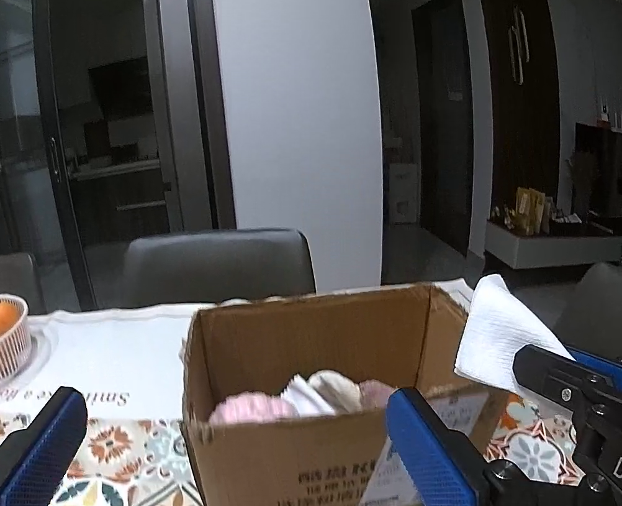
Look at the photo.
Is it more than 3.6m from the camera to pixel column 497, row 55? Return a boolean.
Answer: false
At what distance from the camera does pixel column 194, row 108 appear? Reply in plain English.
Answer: 1.38m.
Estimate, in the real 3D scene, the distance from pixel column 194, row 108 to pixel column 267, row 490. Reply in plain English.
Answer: The distance is about 1.43m.
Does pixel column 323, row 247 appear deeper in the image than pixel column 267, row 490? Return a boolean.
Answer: true
